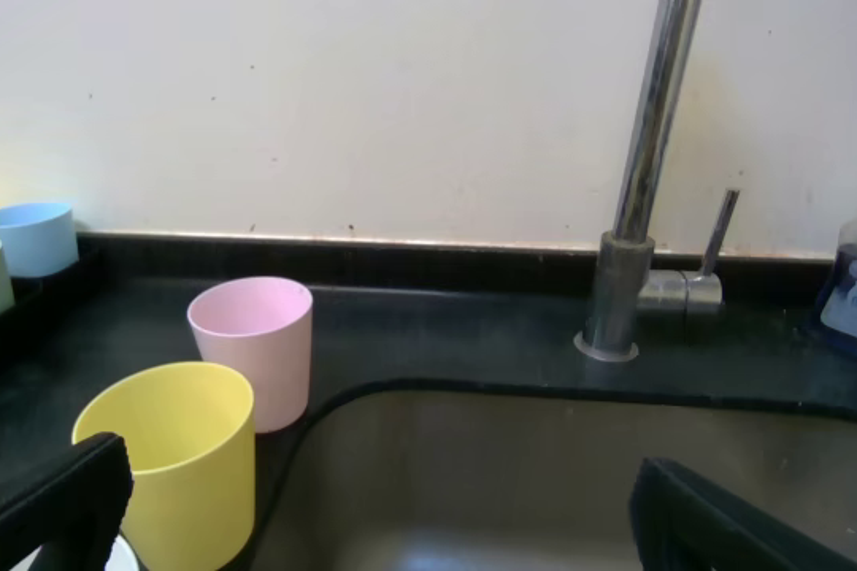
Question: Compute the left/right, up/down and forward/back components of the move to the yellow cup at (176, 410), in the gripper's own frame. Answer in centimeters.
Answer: 10.6 cm to the left, 10.3 cm down and 13.3 cm forward.

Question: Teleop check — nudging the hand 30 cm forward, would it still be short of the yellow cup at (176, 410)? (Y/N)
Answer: N.

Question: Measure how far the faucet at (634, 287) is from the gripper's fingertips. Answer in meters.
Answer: 0.331 m.

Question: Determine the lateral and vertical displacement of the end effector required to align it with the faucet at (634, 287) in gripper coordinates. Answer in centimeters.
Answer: 17.7 cm to the right and 9.8 cm down.

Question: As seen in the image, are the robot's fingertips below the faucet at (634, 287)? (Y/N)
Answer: Y.

